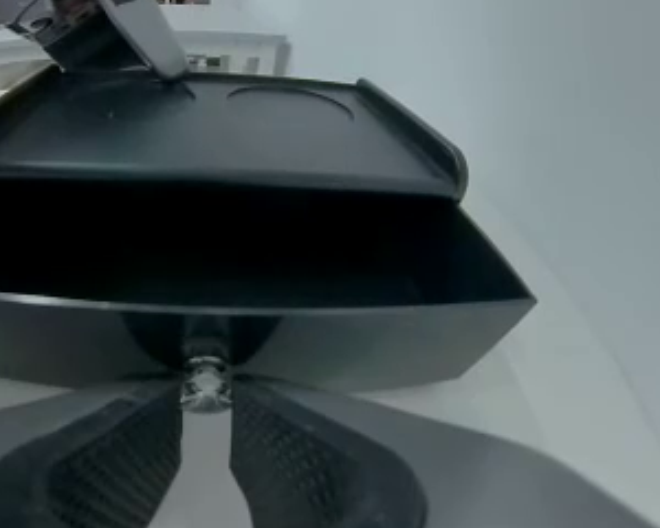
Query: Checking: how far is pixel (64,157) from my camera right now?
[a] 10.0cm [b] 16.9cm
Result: a
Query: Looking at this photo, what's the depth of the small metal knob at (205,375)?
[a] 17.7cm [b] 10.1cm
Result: b
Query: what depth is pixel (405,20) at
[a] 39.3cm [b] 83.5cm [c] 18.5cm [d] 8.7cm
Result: a
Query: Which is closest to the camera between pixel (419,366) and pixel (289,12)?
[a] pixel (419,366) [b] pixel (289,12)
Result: a
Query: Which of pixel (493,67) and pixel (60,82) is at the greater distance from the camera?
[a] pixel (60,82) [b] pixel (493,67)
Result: b
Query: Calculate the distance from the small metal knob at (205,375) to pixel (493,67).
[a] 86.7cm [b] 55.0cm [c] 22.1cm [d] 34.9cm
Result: d
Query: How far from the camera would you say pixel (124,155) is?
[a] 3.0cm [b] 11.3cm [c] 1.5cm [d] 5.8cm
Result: b
